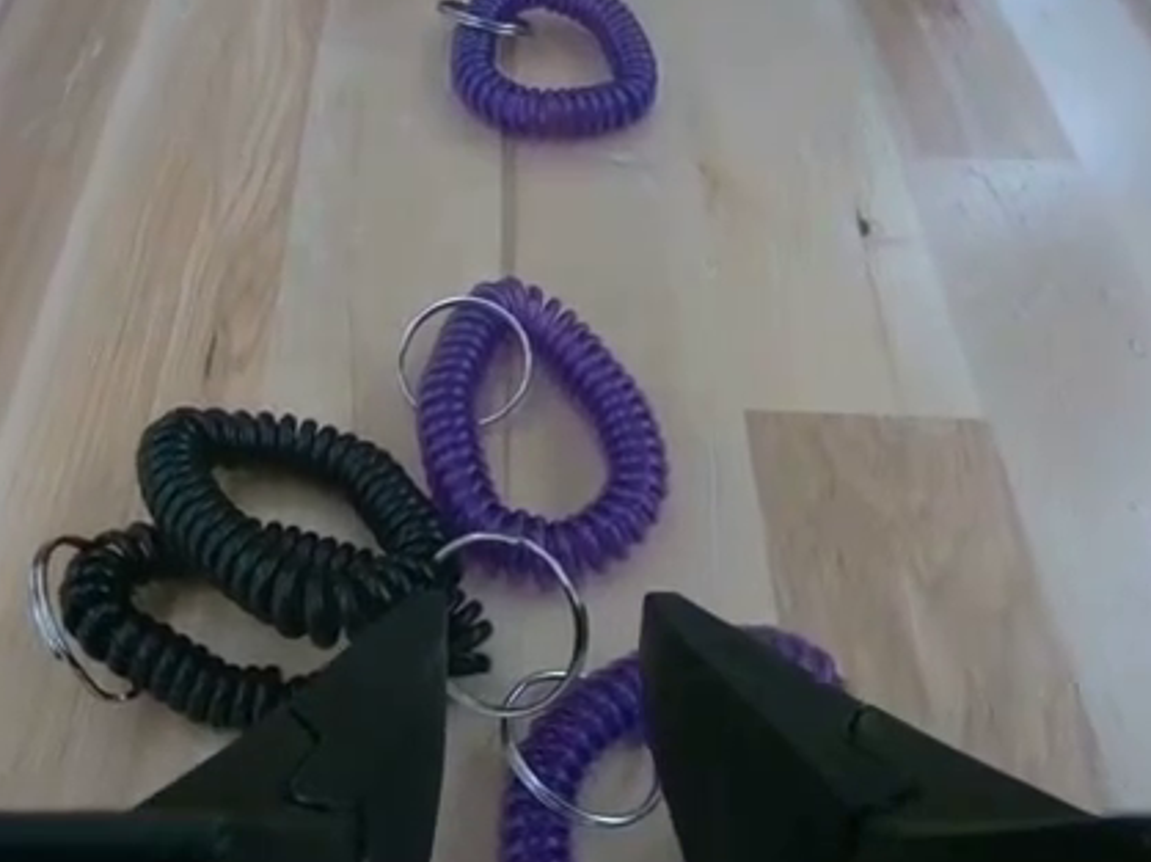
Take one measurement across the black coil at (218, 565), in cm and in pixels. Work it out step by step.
Physical size ≈ 5.5 cm
Edges: (63, 601), (436, 517)
Size in the image = √((436 − 63)² + (601 − 517)²) = 382 px
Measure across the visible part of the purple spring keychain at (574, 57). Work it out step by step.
Physical size ≈ 4.6 cm
Edges: (452, 57), (653, 57)
Size in the image = 653 − 452 = 201 px
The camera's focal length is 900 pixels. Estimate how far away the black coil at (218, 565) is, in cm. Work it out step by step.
Distance from the camera = focal length × physical size ÷ size in the image = 900 × 5.5 ÷ 382 = 13.0 cm
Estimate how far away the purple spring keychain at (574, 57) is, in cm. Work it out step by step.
Distance from the camera = focal length × physical size ÷ size in the image = 900 × 4.6 ÷ 201 = 20.6 cm
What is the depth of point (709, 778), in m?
0.084
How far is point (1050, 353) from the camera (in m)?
0.172
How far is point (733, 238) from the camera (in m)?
0.185
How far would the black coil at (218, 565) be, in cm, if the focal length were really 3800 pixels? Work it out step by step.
Distance from the camera = focal length × physical size ÷ size in the image = 3800 × 5.5 ÷ 382 = 54.7 cm
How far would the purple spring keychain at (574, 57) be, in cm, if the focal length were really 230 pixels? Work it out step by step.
Distance from the camera = focal length × physical size ÷ size in the image = 230 × 4.6 ÷ 201 = 5.3 cm
